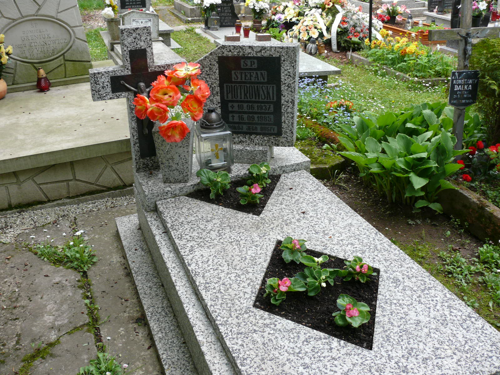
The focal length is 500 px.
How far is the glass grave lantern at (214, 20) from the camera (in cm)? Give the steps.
Opposite edges: (213, 11), (213, 30)
Physical size ≈ 28.6 cm
Size in the image = 30 − 11 = 19 px
Distance from the camera = focal length × physical size / size in the image = 500 × 28.6 / 19 = 752.6 cm
